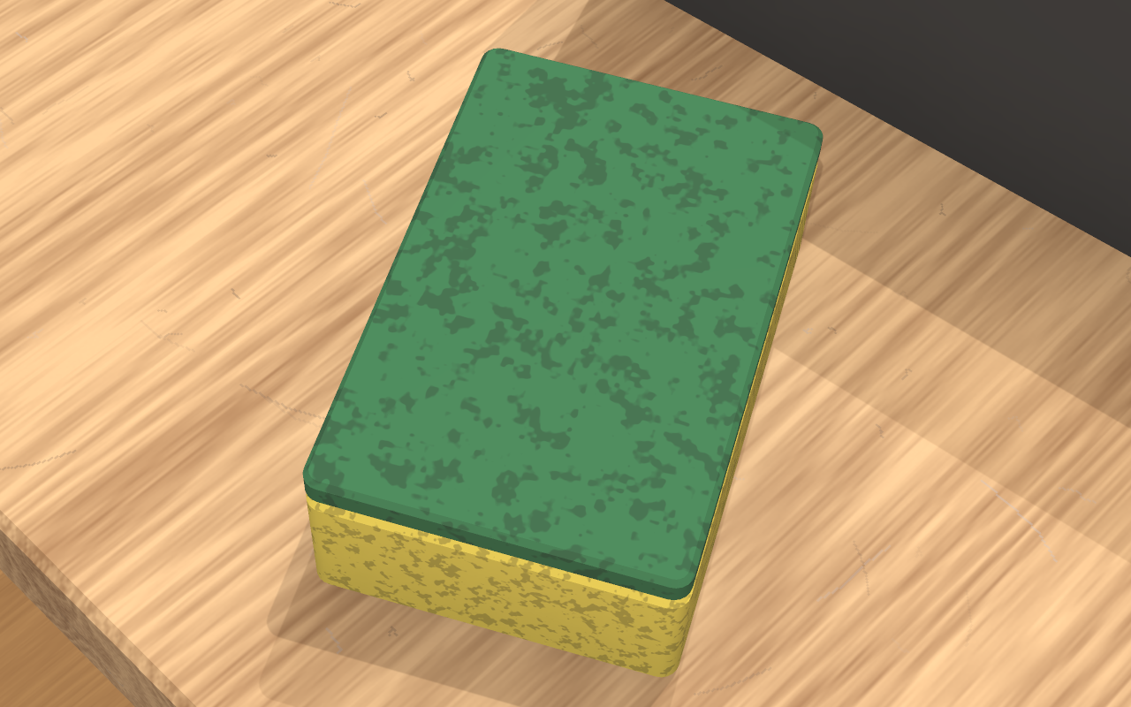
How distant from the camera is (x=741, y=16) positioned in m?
0.42

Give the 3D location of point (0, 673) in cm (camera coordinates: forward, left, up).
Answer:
(121.7, 34.1, -19.4)

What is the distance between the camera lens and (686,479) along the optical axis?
0.32 m

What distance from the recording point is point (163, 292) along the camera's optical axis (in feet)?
1.26

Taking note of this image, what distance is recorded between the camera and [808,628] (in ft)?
1.14

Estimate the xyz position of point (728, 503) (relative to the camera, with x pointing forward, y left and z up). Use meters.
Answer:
(0.362, -0.029, -0.027)

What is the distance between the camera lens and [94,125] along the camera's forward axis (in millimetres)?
407

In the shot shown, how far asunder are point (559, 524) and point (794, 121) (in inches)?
3.74

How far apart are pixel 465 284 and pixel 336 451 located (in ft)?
0.13

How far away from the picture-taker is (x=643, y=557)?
316 millimetres

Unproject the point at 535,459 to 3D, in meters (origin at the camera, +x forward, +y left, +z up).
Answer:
(0.325, 0.005, -0.017)

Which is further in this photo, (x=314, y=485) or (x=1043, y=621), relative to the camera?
(x=1043, y=621)

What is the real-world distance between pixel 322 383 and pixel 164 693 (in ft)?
0.22

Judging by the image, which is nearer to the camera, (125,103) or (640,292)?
(640,292)

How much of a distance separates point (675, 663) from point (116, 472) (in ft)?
0.35

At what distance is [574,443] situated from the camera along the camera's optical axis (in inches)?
12.88

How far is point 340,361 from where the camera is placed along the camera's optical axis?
1.236ft

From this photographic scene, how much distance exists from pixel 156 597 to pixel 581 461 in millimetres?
81

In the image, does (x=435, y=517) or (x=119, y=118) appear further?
(x=119, y=118)

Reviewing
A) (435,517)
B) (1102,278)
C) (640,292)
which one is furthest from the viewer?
(1102,278)

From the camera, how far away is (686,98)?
0.37m

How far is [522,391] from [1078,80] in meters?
0.12

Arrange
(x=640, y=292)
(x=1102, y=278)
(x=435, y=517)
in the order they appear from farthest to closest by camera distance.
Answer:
(x=1102, y=278), (x=640, y=292), (x=435, y=517)
